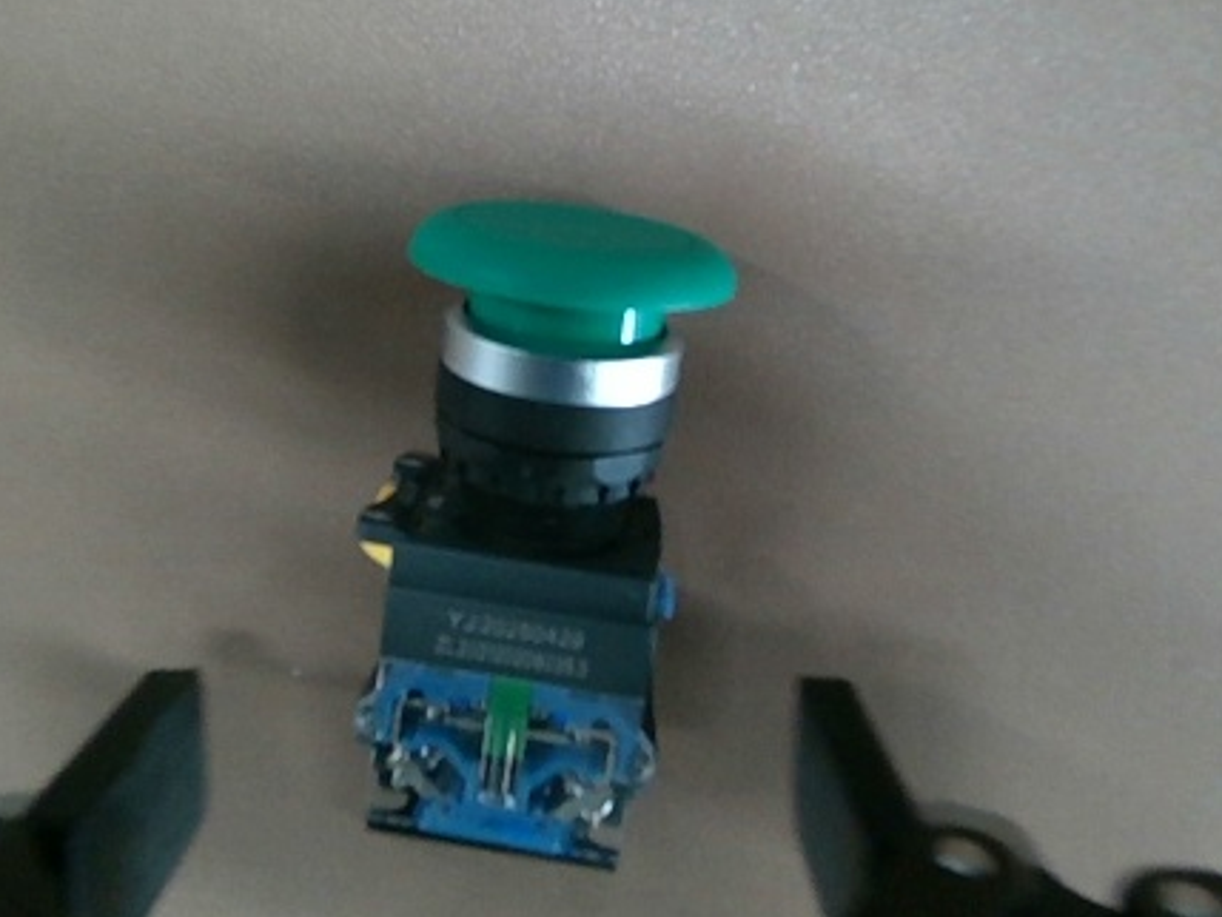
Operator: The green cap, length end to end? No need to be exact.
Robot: 4 centimetres.
